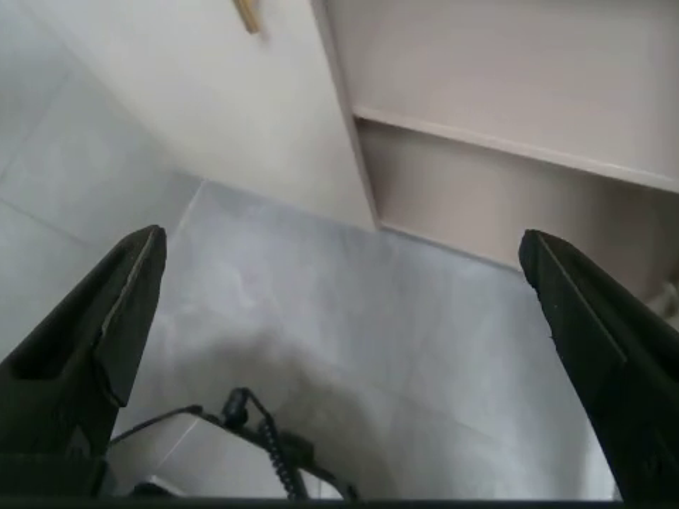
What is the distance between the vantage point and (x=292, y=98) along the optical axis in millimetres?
471

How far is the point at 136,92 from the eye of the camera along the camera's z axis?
2.014ft

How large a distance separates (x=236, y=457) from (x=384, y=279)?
382mm

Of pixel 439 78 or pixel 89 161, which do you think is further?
pixel 89 161

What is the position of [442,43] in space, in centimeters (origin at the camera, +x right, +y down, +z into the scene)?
(10.8, -22.5, 49.7)

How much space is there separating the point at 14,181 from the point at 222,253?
0.38m

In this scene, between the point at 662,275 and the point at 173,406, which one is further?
the point at 173,406

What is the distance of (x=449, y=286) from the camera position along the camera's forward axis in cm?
80.4

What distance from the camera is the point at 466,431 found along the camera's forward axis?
2.386 feet

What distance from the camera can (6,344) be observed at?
2.240 feet

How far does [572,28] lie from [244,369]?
68.8cm

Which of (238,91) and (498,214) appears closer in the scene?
(238,91)

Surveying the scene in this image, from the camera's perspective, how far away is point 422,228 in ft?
2.36

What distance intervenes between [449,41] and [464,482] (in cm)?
61.0

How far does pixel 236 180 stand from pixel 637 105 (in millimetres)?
580

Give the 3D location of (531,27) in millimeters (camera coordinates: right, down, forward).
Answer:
(196, -234, 485)

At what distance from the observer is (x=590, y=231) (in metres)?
0.67

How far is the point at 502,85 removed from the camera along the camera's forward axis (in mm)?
469

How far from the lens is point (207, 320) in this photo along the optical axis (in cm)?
86.8

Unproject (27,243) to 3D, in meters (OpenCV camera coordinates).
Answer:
(-0.457, -0.016, 0.650)

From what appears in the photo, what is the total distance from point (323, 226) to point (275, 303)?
0.17m
